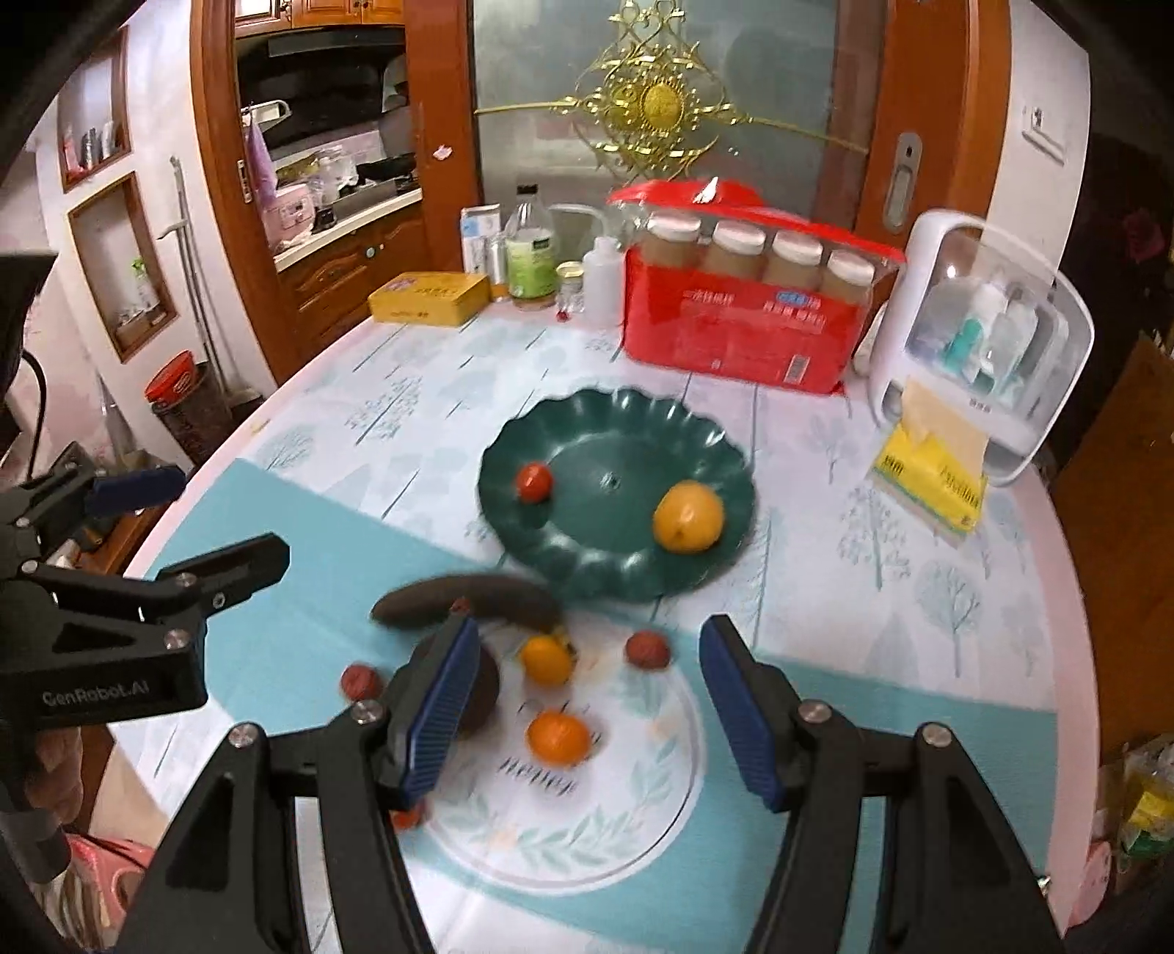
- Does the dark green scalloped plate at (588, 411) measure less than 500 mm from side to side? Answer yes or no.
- yes
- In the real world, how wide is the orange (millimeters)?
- 56 mm
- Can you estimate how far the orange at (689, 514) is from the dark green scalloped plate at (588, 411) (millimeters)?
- 181 mm
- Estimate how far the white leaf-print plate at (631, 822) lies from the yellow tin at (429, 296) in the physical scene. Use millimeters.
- 681 mm
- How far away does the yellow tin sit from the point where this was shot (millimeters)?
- 592 mm
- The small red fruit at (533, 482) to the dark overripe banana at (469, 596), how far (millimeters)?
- 115 mm
